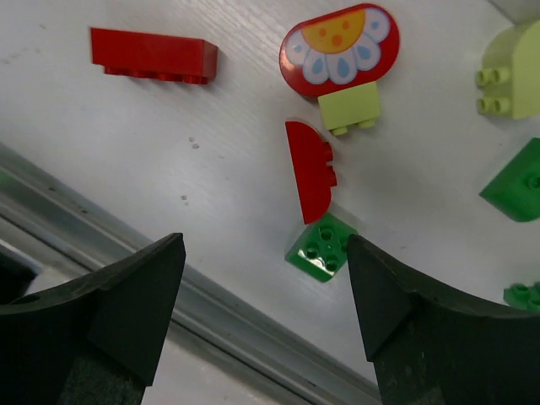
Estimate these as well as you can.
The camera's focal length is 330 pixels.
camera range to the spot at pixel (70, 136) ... 229 mm
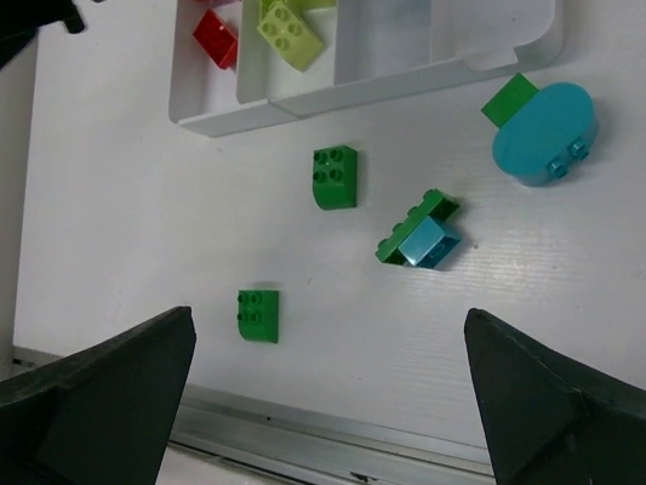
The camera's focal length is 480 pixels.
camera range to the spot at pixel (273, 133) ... 450 mm
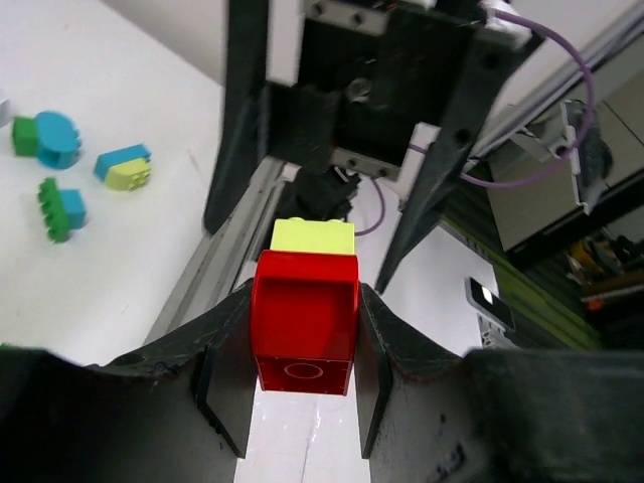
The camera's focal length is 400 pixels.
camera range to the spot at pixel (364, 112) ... 227 mm
